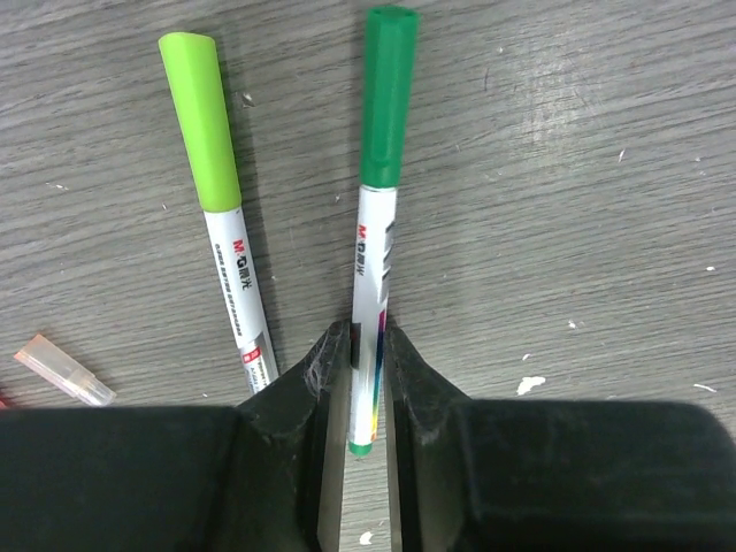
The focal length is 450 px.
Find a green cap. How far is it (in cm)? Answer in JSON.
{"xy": [392, 25], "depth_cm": 9.3}
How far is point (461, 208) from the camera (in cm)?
13.0
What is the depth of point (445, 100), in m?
0.117
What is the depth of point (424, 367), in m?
0.102
